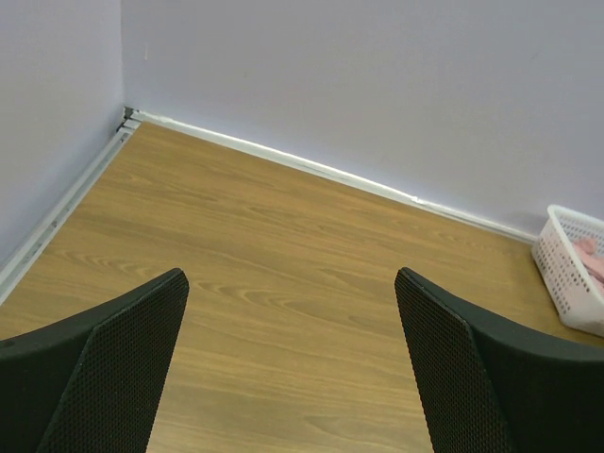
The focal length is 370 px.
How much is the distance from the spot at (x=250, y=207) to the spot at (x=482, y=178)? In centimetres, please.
48.7 centimetres.
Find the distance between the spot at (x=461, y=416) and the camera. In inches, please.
3.5 inches.
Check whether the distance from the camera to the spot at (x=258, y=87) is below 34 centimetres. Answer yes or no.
No.
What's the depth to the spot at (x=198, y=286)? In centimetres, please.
48.5 centimetres.
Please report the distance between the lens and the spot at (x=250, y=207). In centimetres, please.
61.2 centimetres.
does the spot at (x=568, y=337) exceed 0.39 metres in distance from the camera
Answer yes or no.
Yes.
